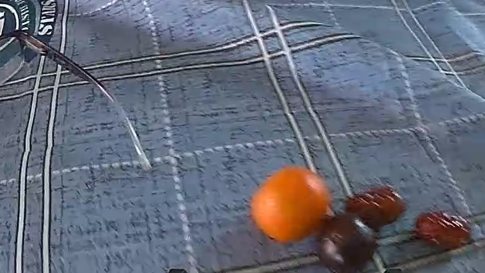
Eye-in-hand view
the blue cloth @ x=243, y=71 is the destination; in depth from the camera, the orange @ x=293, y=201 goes farther
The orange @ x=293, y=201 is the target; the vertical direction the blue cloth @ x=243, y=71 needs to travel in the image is down.
